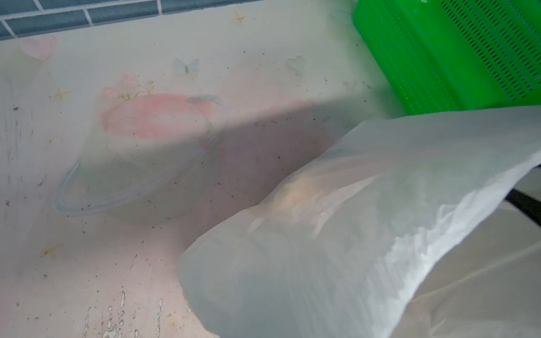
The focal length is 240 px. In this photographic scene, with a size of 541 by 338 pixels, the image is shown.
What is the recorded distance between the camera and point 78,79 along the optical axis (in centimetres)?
35.2

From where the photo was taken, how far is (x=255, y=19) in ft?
1.599

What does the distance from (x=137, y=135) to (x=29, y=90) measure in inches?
6.92

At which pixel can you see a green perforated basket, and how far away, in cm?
(457,41), 59.3 cm

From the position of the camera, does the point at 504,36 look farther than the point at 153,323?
Yes

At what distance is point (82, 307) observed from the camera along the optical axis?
24.0 cm

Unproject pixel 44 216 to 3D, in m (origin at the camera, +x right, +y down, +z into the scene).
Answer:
(-0.293, 0.056, 0.267)

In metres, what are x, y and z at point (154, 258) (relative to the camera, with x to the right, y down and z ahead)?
(-0.150, 0.108, 0.282)

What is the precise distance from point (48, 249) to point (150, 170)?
0.510 ft

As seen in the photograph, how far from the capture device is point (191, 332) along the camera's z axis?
261 mm

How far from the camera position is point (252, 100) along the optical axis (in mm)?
413

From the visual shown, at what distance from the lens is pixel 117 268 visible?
266 millimetres

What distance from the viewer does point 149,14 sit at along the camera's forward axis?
458 mm

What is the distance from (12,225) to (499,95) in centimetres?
83.1

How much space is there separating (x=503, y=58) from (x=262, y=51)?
0.453 m

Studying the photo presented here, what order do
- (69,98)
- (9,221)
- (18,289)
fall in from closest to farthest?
(18,289) < (9,221) < (69,98)

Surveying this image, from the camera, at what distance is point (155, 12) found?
1.512 feet

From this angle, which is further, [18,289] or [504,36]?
[504,36]
